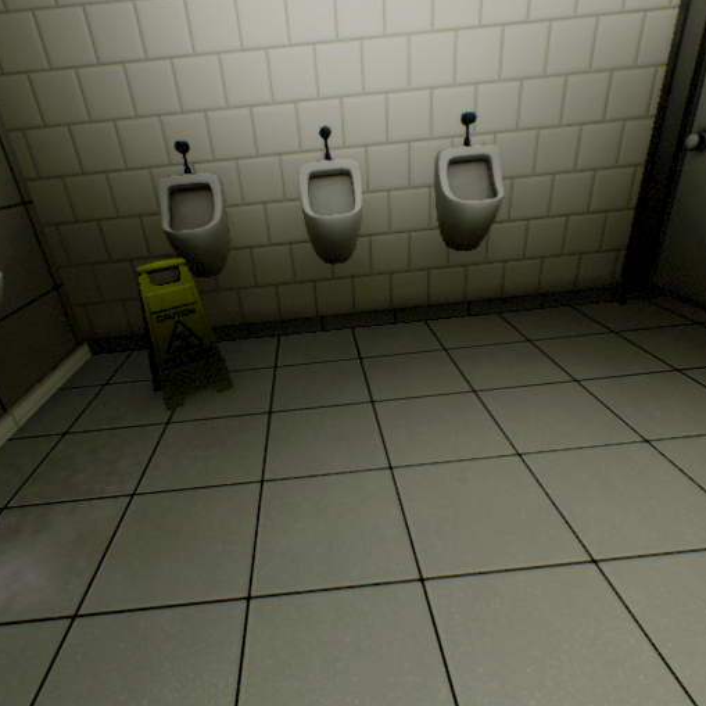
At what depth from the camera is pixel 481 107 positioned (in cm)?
261

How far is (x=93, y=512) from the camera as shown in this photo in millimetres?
1566

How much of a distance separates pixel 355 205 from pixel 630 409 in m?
1.69

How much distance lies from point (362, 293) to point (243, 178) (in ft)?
3.32

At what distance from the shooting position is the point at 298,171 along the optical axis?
100 inches

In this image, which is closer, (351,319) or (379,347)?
(379,347)

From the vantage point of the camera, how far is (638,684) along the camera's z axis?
1.00 metres

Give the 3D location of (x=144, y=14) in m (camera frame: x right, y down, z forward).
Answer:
(-1.05, -1.69, 2.26)

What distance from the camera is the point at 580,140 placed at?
275cm

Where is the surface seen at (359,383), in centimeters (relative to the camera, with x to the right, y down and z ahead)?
(3, 17, 234)

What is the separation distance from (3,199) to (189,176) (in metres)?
0.96

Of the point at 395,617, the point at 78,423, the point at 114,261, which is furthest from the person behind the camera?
the point at 114,261

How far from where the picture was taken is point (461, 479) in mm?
1637

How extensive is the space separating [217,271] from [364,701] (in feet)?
7.51

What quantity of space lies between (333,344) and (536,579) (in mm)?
1834

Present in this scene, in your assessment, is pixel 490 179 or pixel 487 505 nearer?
pixel 487 505

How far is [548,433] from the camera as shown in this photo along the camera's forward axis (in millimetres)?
1862

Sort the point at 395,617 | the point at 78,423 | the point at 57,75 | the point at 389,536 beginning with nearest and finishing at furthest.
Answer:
the point at 395,617
the point at 389,536
the point at 78,423
the point at 57,75

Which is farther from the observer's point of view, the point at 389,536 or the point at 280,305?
the point at 280,305

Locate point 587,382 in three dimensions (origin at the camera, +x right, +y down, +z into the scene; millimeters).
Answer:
(1129, 148, 2220)

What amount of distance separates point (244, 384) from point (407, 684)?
1.68 meters

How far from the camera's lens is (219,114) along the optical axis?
8.11ft

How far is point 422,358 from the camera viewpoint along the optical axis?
8.42 feet
